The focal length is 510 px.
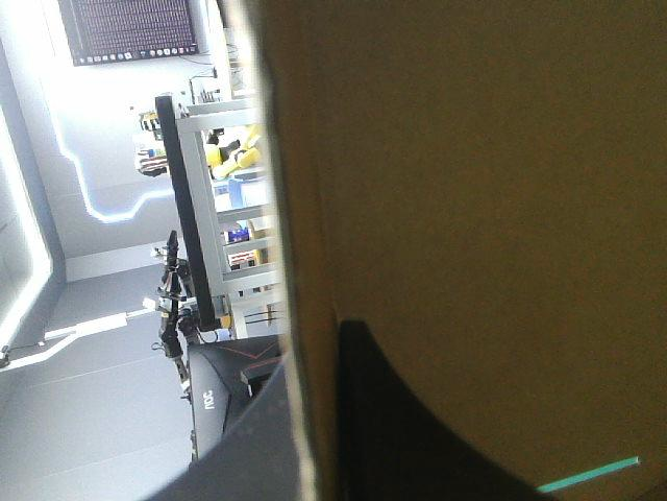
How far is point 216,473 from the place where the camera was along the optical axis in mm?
64

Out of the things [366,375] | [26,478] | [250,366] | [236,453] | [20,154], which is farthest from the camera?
[20,154]

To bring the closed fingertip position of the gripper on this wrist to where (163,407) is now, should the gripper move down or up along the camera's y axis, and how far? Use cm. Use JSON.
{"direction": "down", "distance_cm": 96.5}

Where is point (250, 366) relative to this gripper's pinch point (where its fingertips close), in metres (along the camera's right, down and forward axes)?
(-0.216, 0.356, 1.289)

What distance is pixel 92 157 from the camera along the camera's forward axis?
12.819 ft

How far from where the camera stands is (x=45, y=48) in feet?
11.841

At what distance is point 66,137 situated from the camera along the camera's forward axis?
3.819 meters

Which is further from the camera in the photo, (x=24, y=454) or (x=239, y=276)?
(x=24, y=454)

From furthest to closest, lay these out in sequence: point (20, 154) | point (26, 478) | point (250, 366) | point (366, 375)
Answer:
point (20, 154) > point (26, 478) > point (250, 366) > point (366, 375)

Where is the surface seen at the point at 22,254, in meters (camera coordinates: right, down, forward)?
(-2.163, 0.207, 3.673)

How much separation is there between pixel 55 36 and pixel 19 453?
2666mm

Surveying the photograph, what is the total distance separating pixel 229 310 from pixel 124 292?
8.595 feet

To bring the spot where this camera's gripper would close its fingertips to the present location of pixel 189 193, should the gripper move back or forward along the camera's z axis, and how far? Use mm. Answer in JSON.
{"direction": "forward", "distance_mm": 1296}

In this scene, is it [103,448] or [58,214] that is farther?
[58,214]

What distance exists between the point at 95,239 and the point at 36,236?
1.425ft

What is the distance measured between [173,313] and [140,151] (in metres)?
1.152

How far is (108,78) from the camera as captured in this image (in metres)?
3.766

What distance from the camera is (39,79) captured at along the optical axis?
3.654 m

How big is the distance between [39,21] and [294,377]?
4223mm

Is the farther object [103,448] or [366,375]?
[103,448]

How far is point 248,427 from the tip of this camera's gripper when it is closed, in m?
0.046

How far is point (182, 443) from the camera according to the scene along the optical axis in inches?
103.50

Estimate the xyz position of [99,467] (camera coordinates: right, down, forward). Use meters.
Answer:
(-1.115, 1.176, 2.529)

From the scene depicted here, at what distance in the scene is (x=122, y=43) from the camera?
12.168 feet

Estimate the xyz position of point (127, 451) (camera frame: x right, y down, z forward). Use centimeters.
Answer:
(-100.6, 113.1, 259.9)

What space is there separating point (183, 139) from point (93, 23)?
2.835 metres

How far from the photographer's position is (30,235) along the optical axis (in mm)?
3722
